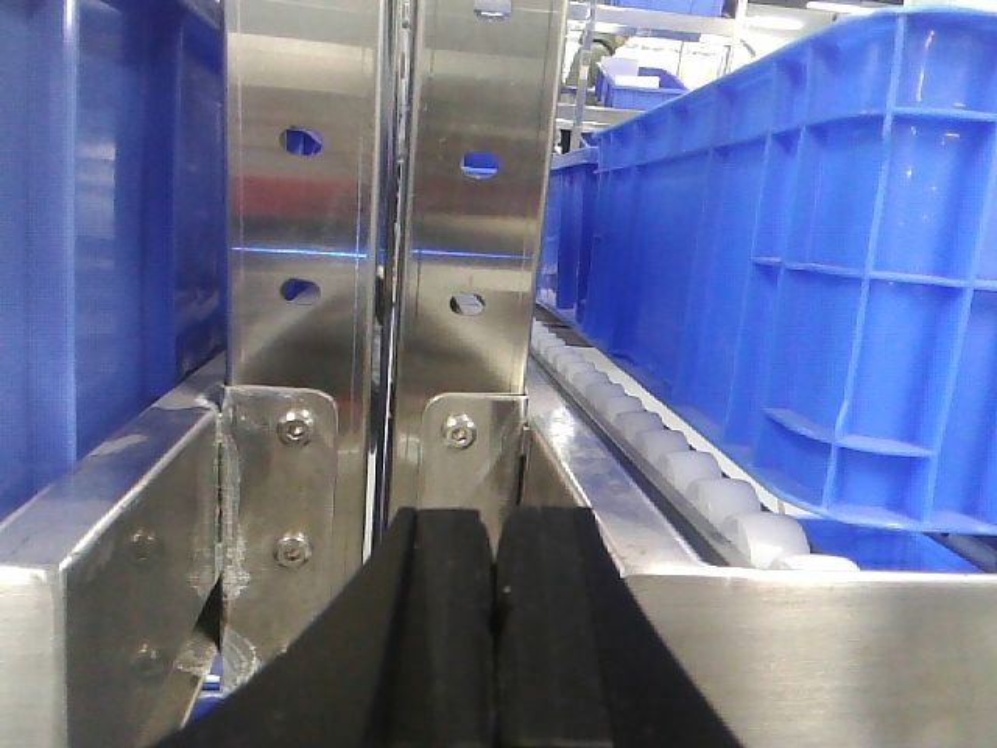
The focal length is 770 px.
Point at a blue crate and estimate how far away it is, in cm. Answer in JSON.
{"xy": [795, 273], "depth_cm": 27.3}
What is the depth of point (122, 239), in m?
0.265
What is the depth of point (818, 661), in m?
0.205
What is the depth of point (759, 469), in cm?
28.8
